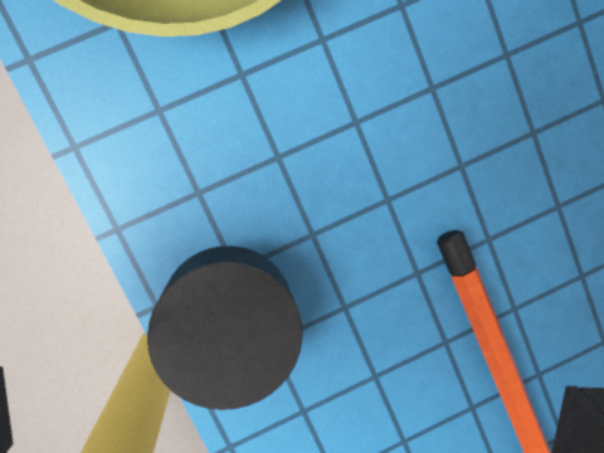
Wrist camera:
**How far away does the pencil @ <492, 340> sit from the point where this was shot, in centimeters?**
16.7 centimeters

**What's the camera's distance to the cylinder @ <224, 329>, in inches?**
5.4 inches

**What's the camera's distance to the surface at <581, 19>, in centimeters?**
16.5 centimeters

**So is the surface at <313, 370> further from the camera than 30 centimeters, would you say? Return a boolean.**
False

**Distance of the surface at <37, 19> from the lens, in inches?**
5.7 inches

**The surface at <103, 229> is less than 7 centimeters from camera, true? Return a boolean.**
False

